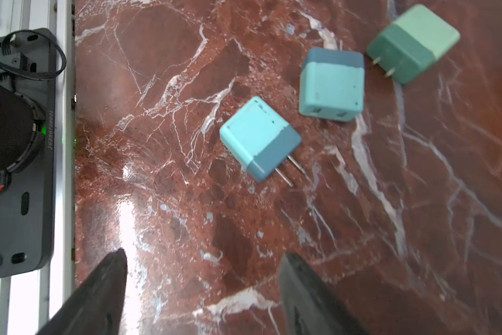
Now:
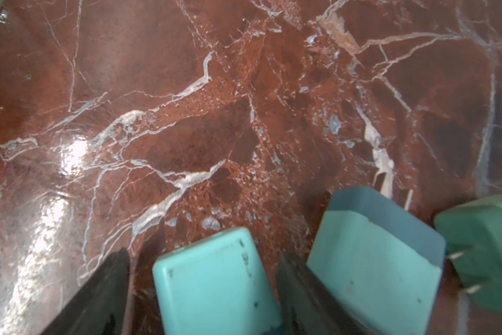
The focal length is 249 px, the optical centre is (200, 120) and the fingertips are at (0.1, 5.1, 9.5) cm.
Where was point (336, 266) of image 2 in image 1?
[308, 91]
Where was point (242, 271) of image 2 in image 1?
[261, 112]
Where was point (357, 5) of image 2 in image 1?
out of view
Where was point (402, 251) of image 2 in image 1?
[339, 68]
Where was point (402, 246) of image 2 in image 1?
[338, 66]
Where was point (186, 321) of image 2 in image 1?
[243, 140]
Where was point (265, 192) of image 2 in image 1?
[263, 83]
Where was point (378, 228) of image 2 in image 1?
[324, 64]
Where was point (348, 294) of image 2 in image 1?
[317, 100]
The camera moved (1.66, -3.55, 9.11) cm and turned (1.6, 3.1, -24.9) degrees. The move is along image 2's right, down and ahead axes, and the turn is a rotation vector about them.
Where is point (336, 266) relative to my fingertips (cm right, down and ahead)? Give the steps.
Same point in image 1: (308, 91)
Lens distortion: small, but non-square pixels can throw off triangulation
Depth ≈ 9.8 cm
Right of the camera ≈ 5.3 cm
Down from the camera ≈ 5.3 cm
From the fingertips = (right, down, depth) - fingertips = (5.3, 5.3, 9.8) - (0.1, 5.1, 9.5) = (5.2, 0.2, 0.3) cm
If I closed now, would that point be between the fingertips? no
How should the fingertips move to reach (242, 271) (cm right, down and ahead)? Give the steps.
Same point in image 1: (261, 112)
Lens distortion: small, but non-square pixels can throw off triangulation
Depth ≈ 9.1 cm
Right of the camera ≈ 1.5 cm
Down from the camera ≈ 5.1 cm
From the fingertips = (right, down, depth) - fingertips = (1.5, 5.1, 9.1) - (0.1, 5.1, 9.5) = (1.4, 0.0, -0.4) cm
If I closed now, would that point be between the fingertips? yes
